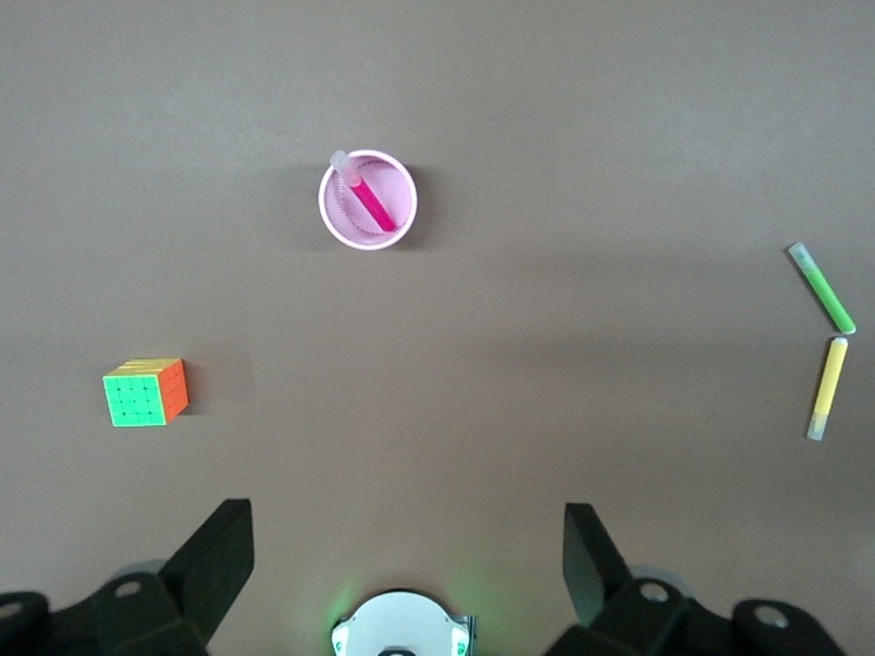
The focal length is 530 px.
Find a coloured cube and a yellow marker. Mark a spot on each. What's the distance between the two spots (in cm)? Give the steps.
Coloured cube: pixel (146, 395), depth ~ 57.1 cm
Yellow marker: pixel (840, 345), depth ~ 62.9 cm
Gap across the image ~ 79.9 cm
Depth gap = 62.9 - 57.1 = 5.8 cm
Total distance = sqrt(gap across the image**2 + depth gap**2) = sqrt(79.9**2 + 5.8**2) = 80.1 cm
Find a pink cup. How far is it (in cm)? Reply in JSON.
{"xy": [347, 219], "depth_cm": 56.5}
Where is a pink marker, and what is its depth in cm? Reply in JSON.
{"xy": [342, 163], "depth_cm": 46.3}
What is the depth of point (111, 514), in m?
0.679
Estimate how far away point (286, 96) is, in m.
0.551
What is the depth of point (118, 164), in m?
0.565
